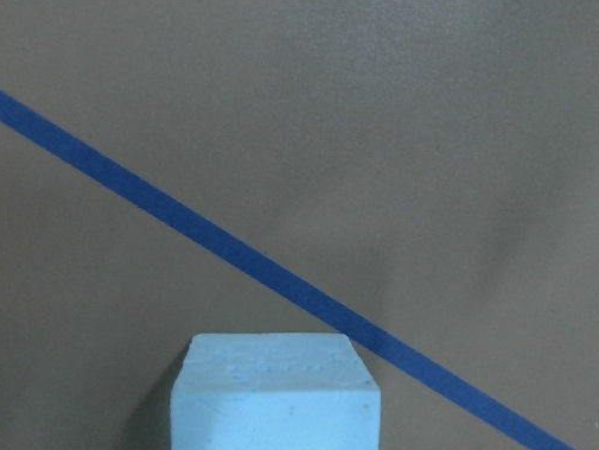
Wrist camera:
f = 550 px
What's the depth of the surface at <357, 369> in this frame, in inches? Approx. 7.0 inches.
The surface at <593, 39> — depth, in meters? Approx. 0.214 meters.
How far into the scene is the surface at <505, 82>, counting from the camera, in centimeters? Approx. 21.3 centimeters.
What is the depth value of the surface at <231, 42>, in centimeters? Approx. 20.3 centimeters.
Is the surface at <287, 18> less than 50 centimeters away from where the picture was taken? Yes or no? Yes.
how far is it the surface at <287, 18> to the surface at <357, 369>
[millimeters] Approx. 129 millimeters.
